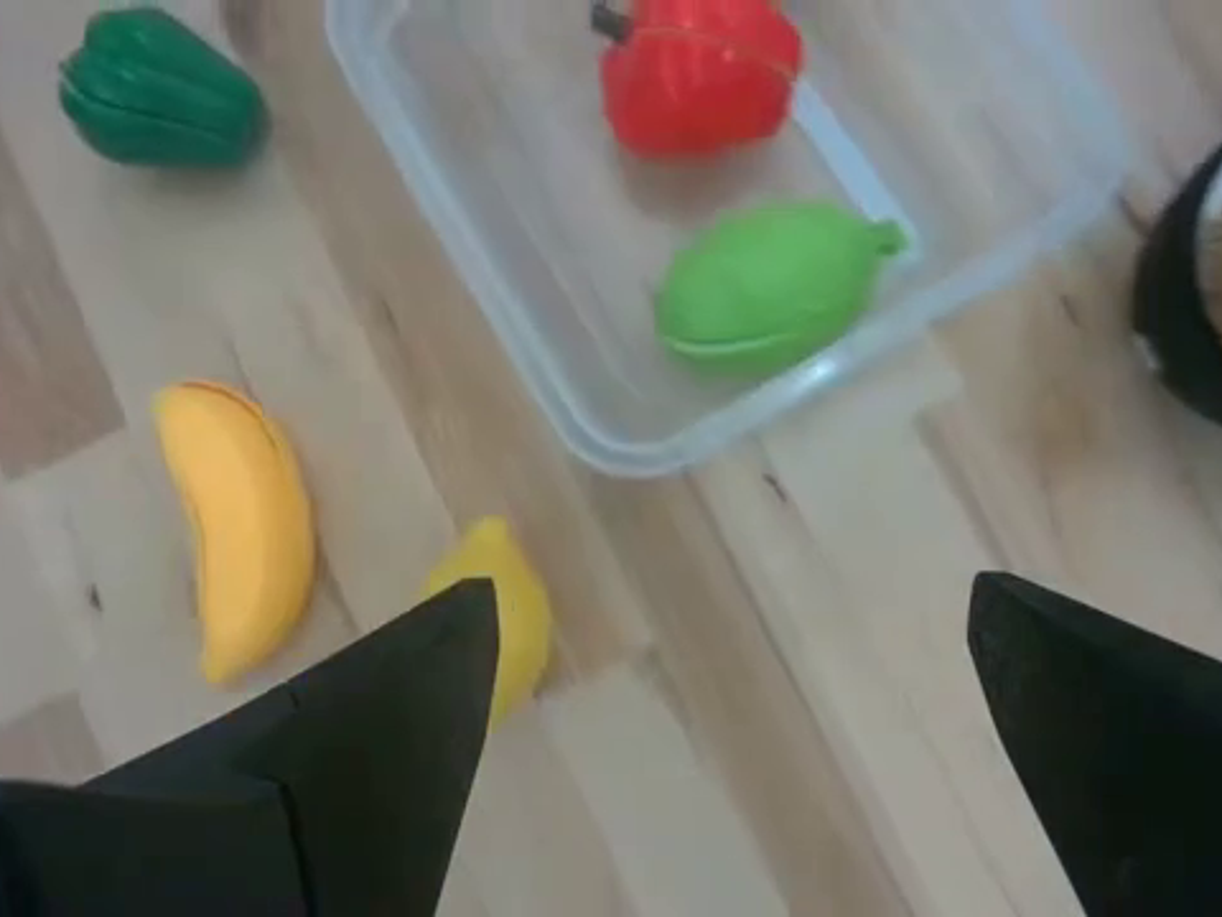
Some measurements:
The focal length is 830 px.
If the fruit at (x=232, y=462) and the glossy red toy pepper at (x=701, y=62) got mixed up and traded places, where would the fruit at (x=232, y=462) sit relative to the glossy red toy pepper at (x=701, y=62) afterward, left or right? right
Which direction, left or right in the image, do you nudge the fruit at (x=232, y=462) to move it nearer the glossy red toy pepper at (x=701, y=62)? right
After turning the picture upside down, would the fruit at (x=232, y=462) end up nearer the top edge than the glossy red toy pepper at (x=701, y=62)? yes
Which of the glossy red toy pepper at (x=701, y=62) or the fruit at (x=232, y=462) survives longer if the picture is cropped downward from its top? the fruit
